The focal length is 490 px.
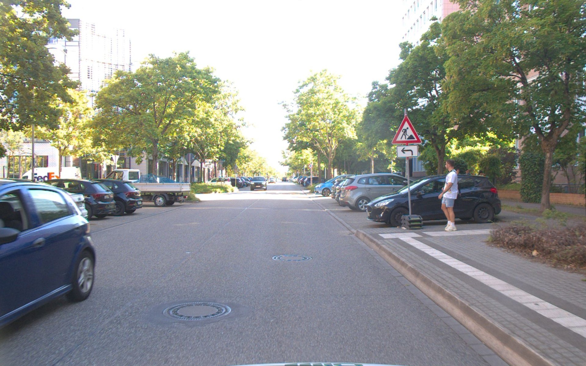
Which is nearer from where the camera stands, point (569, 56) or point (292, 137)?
point (569, 56)

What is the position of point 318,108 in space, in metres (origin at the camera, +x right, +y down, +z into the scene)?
(1.98, -6.55, 47.04)

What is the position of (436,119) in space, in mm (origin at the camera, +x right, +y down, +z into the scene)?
(6867, -2862, 24339)

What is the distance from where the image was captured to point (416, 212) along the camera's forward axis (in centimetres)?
1458

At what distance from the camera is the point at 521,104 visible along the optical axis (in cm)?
1662

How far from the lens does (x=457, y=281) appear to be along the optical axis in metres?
6.48

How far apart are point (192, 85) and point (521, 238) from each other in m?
25.8

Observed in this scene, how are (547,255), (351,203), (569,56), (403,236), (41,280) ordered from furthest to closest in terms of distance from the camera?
1. (351,203)
2. (569,56)
3. (403,236)
4. (547,255)
5. (41,280)

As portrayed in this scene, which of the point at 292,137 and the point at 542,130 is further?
the point at 292,137

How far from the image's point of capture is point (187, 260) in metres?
9.12

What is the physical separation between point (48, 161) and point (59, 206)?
56159 millimetres

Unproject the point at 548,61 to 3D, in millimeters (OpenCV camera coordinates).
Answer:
(7801, -3529, 15370)

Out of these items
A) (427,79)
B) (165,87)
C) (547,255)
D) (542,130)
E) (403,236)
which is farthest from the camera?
(165,87)

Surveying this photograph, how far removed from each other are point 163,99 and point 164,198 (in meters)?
10.3

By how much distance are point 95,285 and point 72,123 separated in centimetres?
3723

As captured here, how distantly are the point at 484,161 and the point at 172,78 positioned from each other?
65.5 feet

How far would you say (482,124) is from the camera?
2624 cm

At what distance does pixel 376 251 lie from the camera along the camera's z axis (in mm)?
10473

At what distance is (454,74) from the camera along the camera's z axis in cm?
1634

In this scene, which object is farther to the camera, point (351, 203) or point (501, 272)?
point (351, 203)

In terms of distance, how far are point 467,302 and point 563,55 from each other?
1128cm

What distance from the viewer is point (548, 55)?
1528cm

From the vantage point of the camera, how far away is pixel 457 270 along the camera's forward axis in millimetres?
7240
